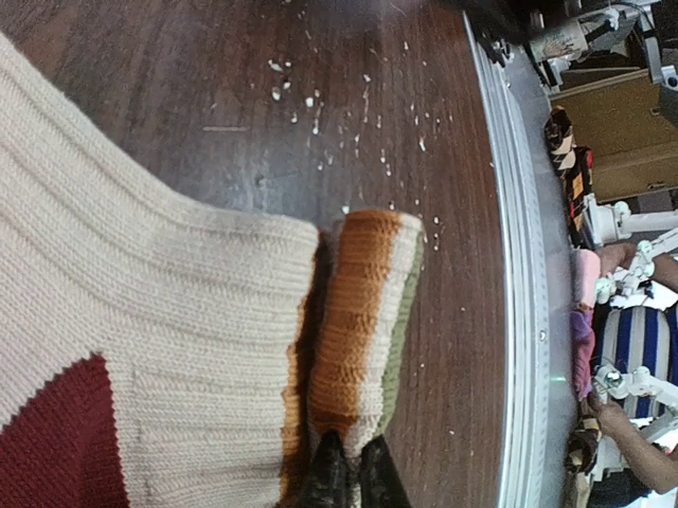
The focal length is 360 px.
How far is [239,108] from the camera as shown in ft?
0.31

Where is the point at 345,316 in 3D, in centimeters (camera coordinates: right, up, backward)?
(-0.1, -1.3, -8.8)

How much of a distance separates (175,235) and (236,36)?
71mm

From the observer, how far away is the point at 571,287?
481 mm

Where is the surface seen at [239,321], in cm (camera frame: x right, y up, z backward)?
(-2.4, -1.3, -7.7)

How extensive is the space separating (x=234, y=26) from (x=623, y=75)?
10.437 feet

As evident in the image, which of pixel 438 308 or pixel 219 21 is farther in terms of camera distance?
pixel 438 308

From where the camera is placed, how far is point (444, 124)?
0.20 meters

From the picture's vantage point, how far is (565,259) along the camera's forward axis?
0.46 metres

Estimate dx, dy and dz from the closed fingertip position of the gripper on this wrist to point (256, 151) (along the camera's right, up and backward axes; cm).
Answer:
(-2.7, 8.6, -0.4)

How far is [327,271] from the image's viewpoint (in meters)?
0.10

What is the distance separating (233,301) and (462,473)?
16.5 centimetres

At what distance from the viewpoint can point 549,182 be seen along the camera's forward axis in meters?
0.45

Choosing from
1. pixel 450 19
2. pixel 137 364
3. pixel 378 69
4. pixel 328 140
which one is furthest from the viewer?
pixel 450 19

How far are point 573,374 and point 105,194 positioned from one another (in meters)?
0.57

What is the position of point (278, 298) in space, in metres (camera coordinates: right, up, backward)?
(-0.017, -0.008, -0.084)

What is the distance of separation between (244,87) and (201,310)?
0.07 meters

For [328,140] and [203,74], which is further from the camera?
[328,140]

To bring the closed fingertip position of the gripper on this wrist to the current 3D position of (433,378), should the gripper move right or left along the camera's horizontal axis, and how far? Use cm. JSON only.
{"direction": "right", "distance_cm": 3.7}

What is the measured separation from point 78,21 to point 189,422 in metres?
0.10

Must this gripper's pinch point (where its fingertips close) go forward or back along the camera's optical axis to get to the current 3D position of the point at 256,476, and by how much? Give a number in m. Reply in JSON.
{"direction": "back", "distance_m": 0.017}

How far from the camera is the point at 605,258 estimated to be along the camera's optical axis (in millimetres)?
815

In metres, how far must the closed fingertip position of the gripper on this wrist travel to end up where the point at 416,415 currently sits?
0.06

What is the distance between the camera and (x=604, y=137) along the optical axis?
81.26 inches

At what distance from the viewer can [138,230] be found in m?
0.07

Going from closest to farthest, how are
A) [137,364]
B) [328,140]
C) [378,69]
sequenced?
[137,364] → [328,140] → [378,69]

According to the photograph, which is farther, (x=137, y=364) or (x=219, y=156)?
(x=219, y=156)
